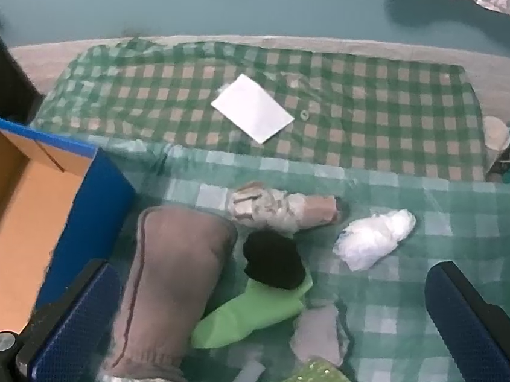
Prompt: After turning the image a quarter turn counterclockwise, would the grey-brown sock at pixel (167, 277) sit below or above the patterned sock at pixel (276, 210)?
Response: Below

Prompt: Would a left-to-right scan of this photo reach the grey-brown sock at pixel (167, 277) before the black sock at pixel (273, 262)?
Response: Yes

